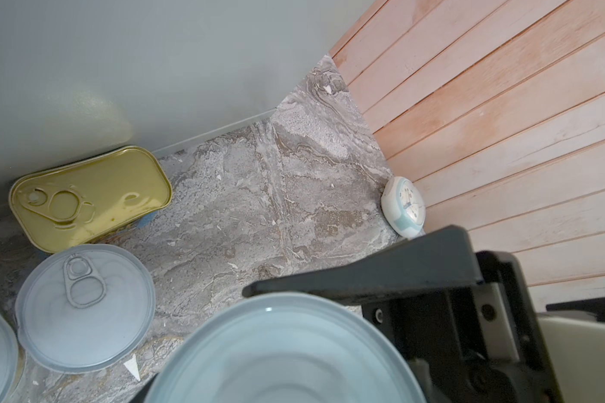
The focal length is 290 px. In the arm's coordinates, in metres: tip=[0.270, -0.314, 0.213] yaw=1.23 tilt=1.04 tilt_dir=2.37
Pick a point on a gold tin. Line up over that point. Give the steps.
Gold tin: pixel (90, 198)
Where the gripper would land: (281, 386)
Offset right in the image ≈ -0.068 m
Offset up in the image ≈ 0.111 m
Image right, in the arm's axes = (cos(yaw), sin(yaw)) = (cos(1.23), sin(1.23)) = (0.334, 0.942)
Image up, in the arm's axes = (-sin(yaw), cos(yaw)) = (-0.942, 0.334)
Move = offset right × image right + offset up × image up = -0.068 × (0.334, 0.942) + 0.111 × (-0.942, 0.334) = (-0.127, -0.027) m
New position = tip + move = (0.270, -0.314) + (-0.127, -0.027) = (0.143, -0.341) m
Distance to move = √((-0.127)² + (-0.027)²) = 0.130 m
Lined up already (within 0.02 m)? 0.130 ≥ 0.02, so no
